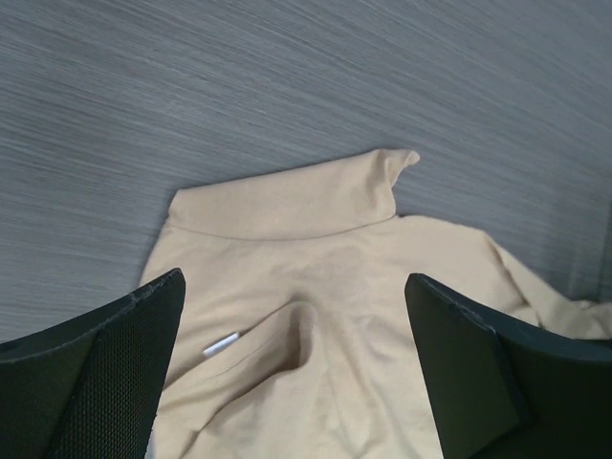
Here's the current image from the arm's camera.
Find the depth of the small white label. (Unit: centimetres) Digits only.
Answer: 31.1
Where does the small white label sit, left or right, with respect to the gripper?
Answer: left
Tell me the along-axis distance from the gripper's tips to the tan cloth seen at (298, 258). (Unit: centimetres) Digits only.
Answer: 11.6
